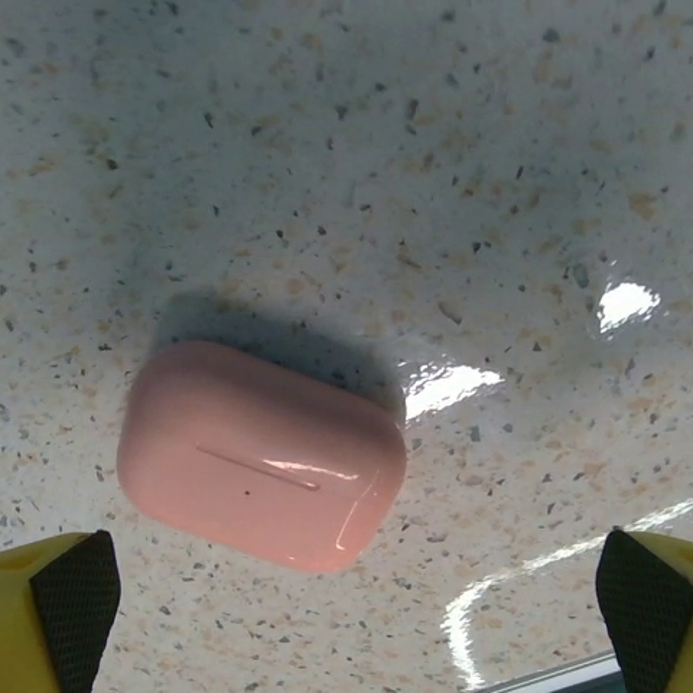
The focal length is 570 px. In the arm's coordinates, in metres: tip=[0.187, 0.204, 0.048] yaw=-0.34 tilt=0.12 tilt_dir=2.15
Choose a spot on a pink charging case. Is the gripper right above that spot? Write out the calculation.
Pink charging case: pixel (246, 454)
Where the gripper would land: (367, 479)
Error right in the image ≈ -0.024 m
Error up in the image ≈ 0.006 m
Image right, in the arm's axes = (cos(yaw), sin(yaw)) = (cos(-0.34), sin(-0.34)) = (0.943, -0.333)
Image up, in the arm's axes = (-sin(yaw), cos(yaw)) = (0.333, 0.943)
Move = error right * image right + error up * image up = -0.024 * (0.943, -0.333) + 0.006 * (0.333, 0.943) = (-0.021, 0.014) m
Goal = tip + move = (0.187, 0.204) + (-0.021, 0.014) = (0.166, 0.218) m
Distance to move = sqrt((-0.021)^2 + 0.014^2) = 0.025 m
Lined up (within 0.02 m)? 0.025 >= 0.02, so no
